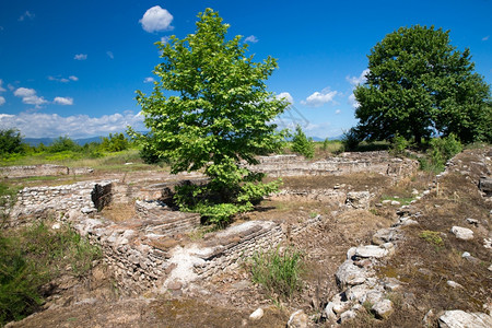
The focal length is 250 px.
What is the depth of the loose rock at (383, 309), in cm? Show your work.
Endpoints: (370, 309), (393, 309)
Actual size ≈ 30.1 cm
Size in the image = 393 - 370 = 23 px
Distance = focal length · actual size / size in the image = 250 · 30.1 / 23 = 327.2 cm
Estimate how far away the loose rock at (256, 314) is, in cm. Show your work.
Endpoints: (250, 319), (263, 309)
Actual size ≈ 27.8 cm
Size in the image = √((263 - 250)² + (319 - 309)²) = 16 px
Distance = focal length · actual size / size in the image = 250 · 27.8 / 16 = 434.4 cm
